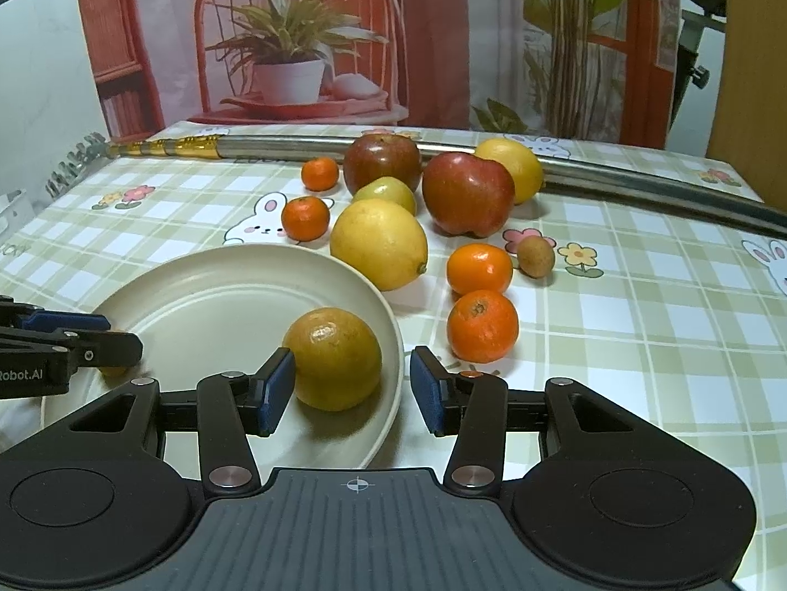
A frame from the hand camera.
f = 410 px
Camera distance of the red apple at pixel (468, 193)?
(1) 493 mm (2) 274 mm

2

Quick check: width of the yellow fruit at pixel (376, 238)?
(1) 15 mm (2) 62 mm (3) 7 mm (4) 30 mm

2

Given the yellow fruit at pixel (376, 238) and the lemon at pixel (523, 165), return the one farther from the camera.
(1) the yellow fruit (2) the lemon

2

